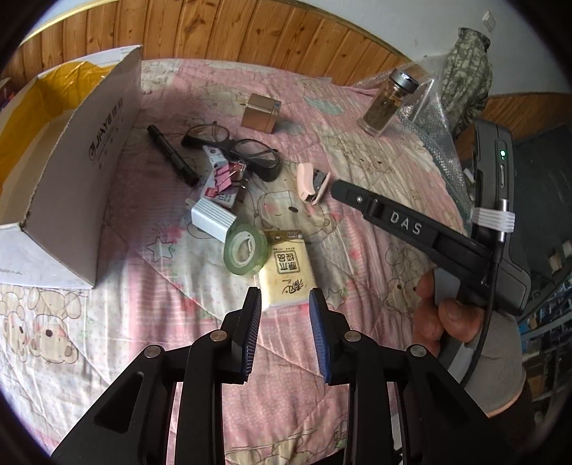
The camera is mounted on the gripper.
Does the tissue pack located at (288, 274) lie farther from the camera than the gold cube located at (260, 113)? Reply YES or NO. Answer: NO.
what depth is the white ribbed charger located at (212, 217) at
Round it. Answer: Estimated at 8in.
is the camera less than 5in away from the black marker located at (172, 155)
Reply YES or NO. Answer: NO.
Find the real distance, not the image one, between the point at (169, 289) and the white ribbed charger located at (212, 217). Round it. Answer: Roughly 3in in a straight line.
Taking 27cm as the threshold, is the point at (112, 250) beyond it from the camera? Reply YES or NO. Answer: NO.
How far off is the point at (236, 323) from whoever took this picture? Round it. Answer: Its depth is about 3in.
